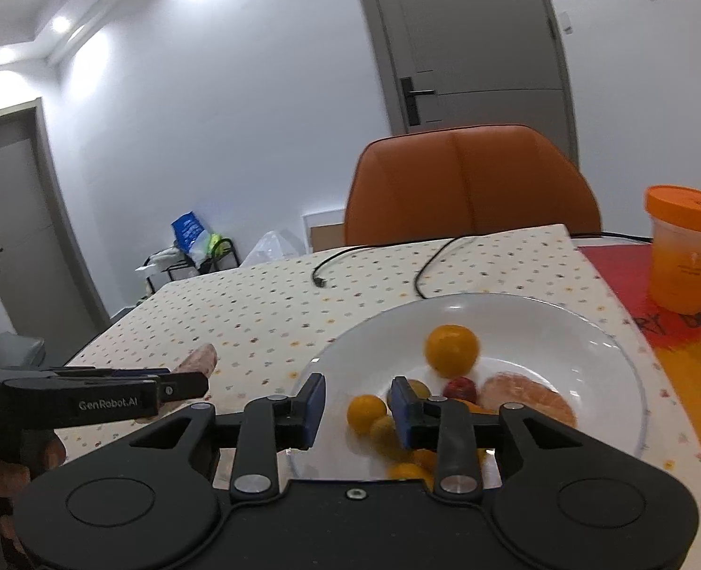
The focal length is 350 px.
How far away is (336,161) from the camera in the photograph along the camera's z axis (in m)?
1.66

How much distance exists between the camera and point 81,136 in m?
1.88

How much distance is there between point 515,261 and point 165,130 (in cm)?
209.3

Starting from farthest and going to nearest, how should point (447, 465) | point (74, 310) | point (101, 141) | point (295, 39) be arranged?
point (74, 310) > point (101, 141) > point (295, 39) > point (447, 465)

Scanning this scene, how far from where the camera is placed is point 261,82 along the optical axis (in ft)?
5.06

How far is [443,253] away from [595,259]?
0.20 m

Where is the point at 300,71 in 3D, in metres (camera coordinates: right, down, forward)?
(-0.249, -1.047, 1.484)

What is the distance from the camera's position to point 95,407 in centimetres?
13.1

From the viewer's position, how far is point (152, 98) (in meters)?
1.67

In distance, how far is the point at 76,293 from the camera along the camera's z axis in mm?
2177

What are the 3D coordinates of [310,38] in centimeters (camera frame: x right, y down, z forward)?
(-19.6, -119.6, 139.3)

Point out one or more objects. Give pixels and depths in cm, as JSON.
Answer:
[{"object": "white round plate", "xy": [596, 346], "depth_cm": 18.5}]

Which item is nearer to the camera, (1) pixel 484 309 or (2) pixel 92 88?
(1) pixel 484 309

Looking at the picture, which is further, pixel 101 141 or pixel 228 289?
pixel 101 141

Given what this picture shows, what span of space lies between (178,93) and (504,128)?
184.0 centimetres

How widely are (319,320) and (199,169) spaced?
1832 mm

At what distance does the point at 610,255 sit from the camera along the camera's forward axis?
35.6 centimetres

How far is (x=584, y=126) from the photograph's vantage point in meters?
1.19
